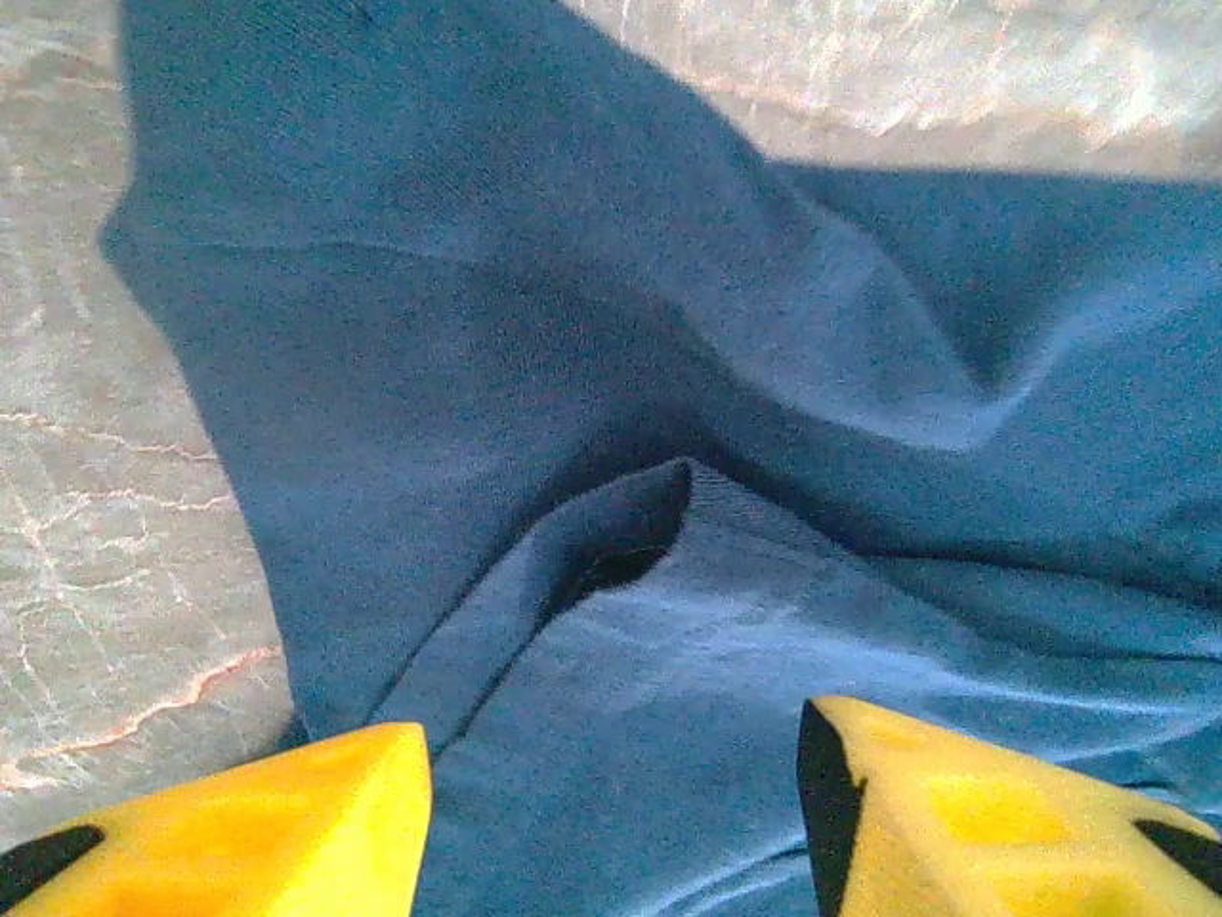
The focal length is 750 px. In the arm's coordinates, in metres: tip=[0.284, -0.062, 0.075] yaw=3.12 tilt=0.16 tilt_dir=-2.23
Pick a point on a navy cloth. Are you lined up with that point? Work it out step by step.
Navy cloth: pixel (634, 434)
Going straight down, the gripper lands at: (590, 586)
Offset right in the picture: about 0.010 m
Offset up in the picture: about 0.023 m
Picture right, in the arm's axes = (cos(yaw), sin(yaw)) = (cos(3.12), sin(3.12)) = (-1.000, 0.022)
Picture up, in the arm's axes = (-sin(yaw), cos(yaw)) = (-0.022, -1.000)
Move = offset right * picture right + offset up * picture up = 0.010 * (-1.000, 0.022) + 0.023 * (-0.022, -1.000) = (-0.011, -0.023) m
New position = tip + move = (0.284, -0.062) + (-0.011, -0.023) = (0.273, -0.085) m
Length of the move = sqrt((-0.011)^2 + (-0.023)^2) = 0.025 m
Lined up (within 0.02 m)? 0.025 >= 0.02, so no
